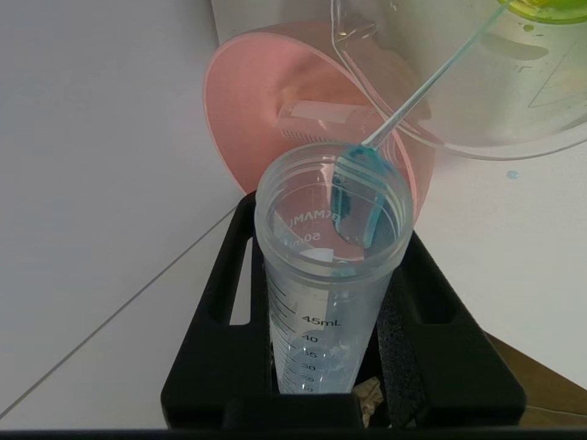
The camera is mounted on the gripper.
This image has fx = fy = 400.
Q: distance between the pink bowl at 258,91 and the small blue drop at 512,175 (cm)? roughly 16.9 centimeters
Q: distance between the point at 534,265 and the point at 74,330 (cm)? roughly 36.5 centimeters
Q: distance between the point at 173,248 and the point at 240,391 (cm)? roughly 34.8 centimeters
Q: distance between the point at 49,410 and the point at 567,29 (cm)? roughly 46.2 centimeters
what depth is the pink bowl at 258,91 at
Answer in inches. That's 10.5 inches.
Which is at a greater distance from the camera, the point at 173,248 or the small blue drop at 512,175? The point at 173,248 is deeper.
